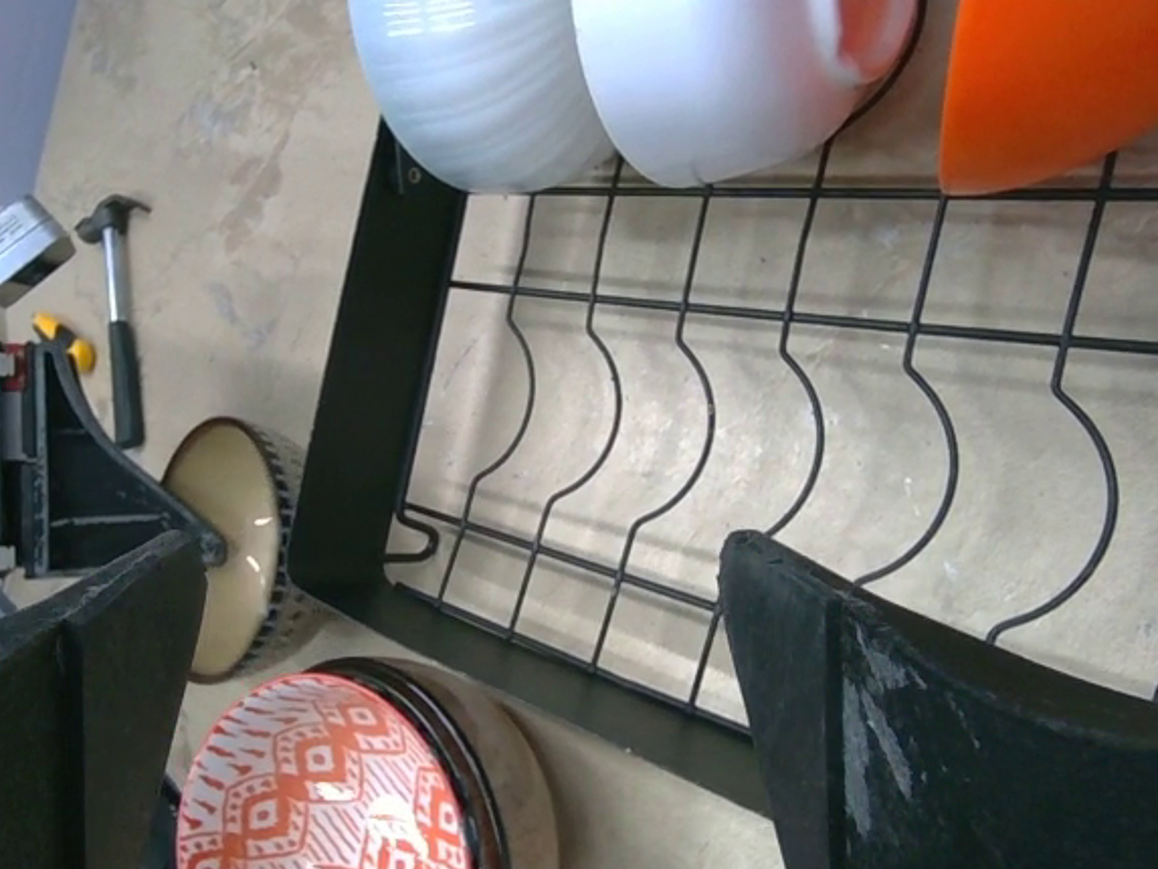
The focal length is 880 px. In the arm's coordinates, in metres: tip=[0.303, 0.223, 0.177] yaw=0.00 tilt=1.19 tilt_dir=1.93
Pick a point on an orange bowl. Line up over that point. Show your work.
Orange bowl: at (1114, 49)
Going straight down, the gripper lands at: (815, 568)
Gap right in the picture ≈ 0.094 m
Gap up in the picture ≈ 0.088 m
Picture right, in the arm's axes = (cos(yaw), sin(yaw)) = (cos(0.00), sin(0.00)) = (1.000, 0.000)
Picture up, in the arm's axes = (-sin(yaw), cos(yaw)) = (0.000, 1.000)
Move = gap right × picture right + gap up × picture up = 0.094 × (1.000, 0.000) + 0.088 × (0.000, 1.000) = (0.094, 0.088) m
Target = tip + move = (0.303, 0.223) + (0.094, 0.088) = (0.397, 0.311) m
Length of the move = √(0.094² + 0.088²) = 0.129 m
Lined up before moving (within 0.02 m)? 0.129 ≥ 0.02, so no
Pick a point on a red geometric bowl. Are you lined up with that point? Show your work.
Red geometric bowl: at (328, 809)
Going straight down, the gripper lands at: (815, 568)
Gap right in the picture ≈ -0.169 m
Gap up in the picture ≈ -0.087 m
Picture right, in the arm's axes = (cos(yaw), sin(yaw)) = (cos(0.00), sin(0.00)) = (1.000, 0.000)
Picture up, in the arm's axes = (-sin(yaw), cos(yaw)) = (0.000, 1.000)
Move = gap right × picture right + gap up × picture up = -0.169 × (1.000, 0.000) + (-0.087) × (0.000, 1.000) = (-0.169, -0.087) m
Target = tip + move = (0.303, 0.223) + (-0.169, -0.087) = (0.134, 0.136) m
Length of the move = √((-0.169)² + (-0.087)²) = 0.190 m
Lined up (within 0.02 m)? 0.190 ≥ 0.02, so no
